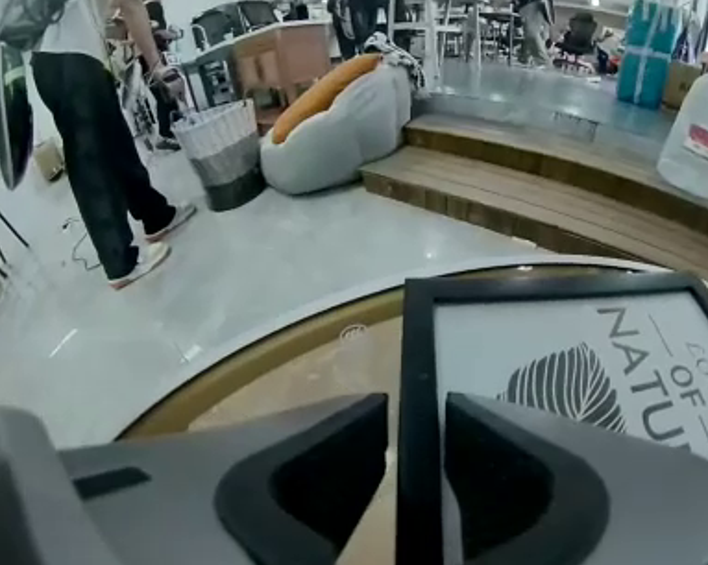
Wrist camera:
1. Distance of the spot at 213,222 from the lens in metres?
Estimated at 1.20 meters.
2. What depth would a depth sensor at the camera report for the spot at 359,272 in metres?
0.83 meters, roughly.
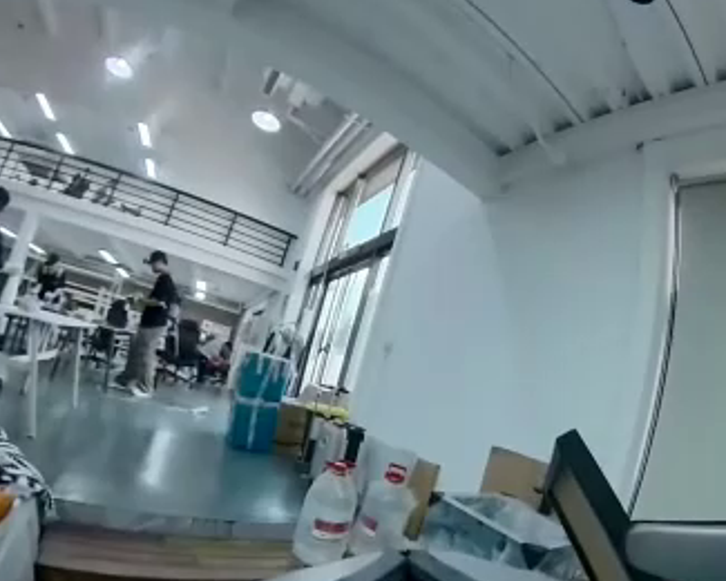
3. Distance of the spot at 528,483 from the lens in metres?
Estimated at 1.22 meters.
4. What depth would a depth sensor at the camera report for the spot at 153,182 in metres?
6.58 meters, roughly.
